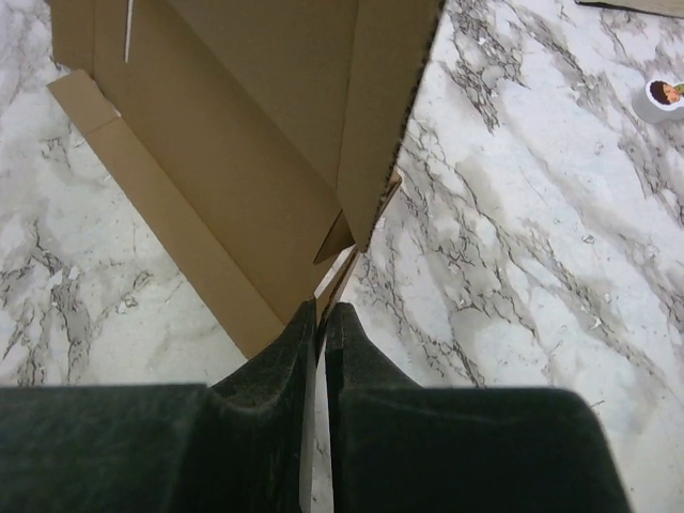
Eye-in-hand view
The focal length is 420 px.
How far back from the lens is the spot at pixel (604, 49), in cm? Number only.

35.3

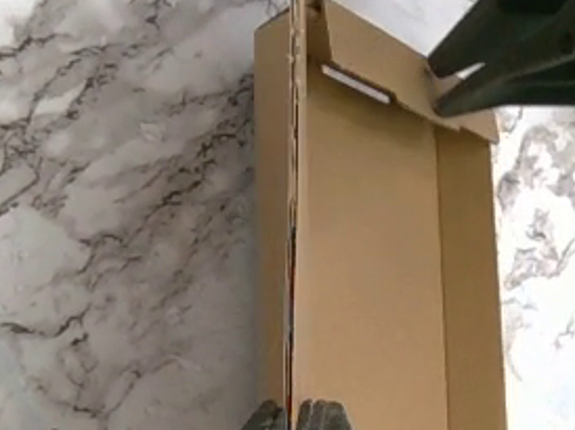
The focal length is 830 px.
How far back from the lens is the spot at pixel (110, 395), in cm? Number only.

27.7

